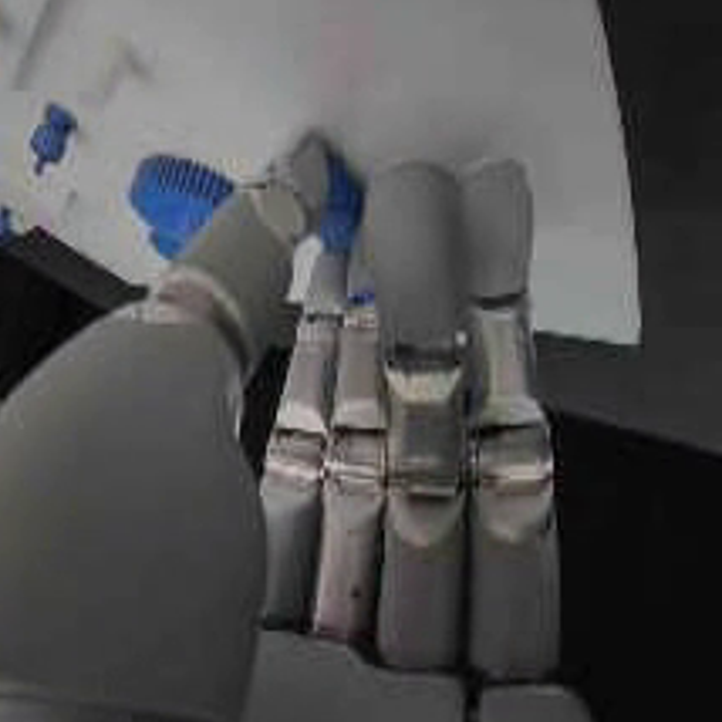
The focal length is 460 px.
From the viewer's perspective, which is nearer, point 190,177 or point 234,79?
point 234,79

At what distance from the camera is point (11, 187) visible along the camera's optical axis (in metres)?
0.186

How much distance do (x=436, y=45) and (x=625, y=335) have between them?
10.5 centimetres

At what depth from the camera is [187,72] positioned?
0.337ft

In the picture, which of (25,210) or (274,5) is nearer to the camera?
(274,5)

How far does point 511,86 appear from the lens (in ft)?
0.277

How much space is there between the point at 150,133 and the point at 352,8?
0.087 metres

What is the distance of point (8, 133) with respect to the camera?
148mm

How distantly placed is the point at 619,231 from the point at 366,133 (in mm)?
67

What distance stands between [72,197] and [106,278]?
0.787 feet

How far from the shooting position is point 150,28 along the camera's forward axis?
0.295ft

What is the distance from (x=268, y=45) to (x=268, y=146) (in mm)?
35

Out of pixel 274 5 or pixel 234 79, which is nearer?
pixel 274 5

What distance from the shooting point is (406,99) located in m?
0.096

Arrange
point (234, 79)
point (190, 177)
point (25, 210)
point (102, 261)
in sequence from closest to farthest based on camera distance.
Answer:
point (234, 79)
point (190, 177)
point (25, 210)
point (102, 261)

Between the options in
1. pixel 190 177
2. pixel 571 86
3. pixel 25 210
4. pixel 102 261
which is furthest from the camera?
pixel 102 261

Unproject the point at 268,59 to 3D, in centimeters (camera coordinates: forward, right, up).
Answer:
(9.4, -1.8, 5.5)

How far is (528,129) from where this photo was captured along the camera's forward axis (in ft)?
0.304

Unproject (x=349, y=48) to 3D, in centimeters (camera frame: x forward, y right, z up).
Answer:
(8.7, 0.0, 5.1)

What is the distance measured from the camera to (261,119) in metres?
0.114

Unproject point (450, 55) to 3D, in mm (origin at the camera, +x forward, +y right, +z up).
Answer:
(83, 20, 47)

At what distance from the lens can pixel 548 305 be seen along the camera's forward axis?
0.150 meters

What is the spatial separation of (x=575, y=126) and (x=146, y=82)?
10.8cm
